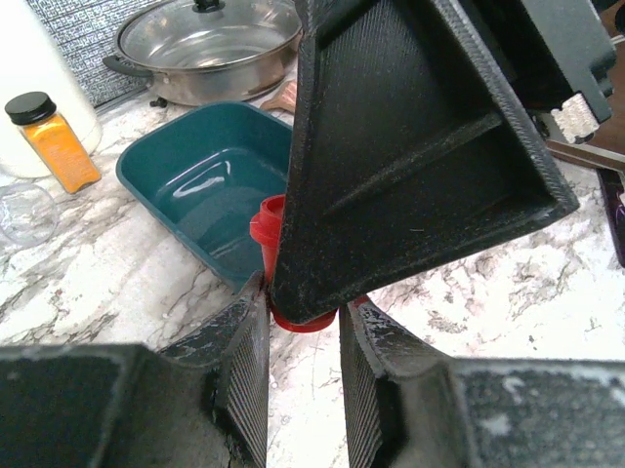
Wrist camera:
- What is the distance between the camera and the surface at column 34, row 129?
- 386 millimeters
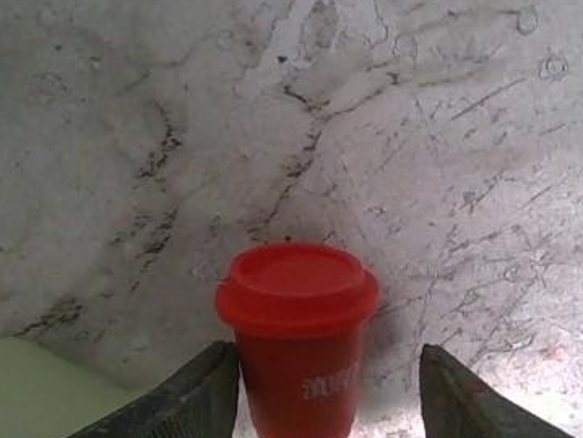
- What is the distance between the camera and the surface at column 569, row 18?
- 149 millimeters
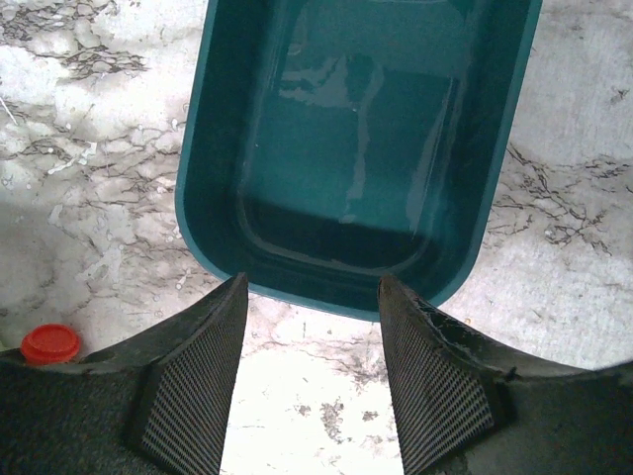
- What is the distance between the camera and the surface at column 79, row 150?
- 292 millimeters
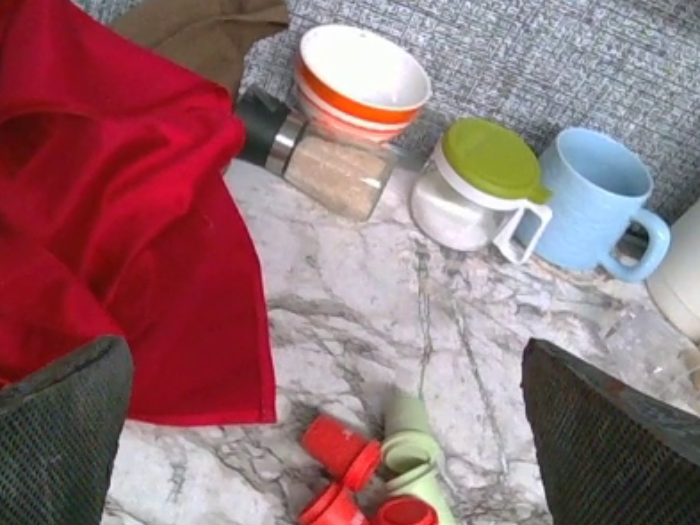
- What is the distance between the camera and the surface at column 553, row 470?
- 128 millimeters
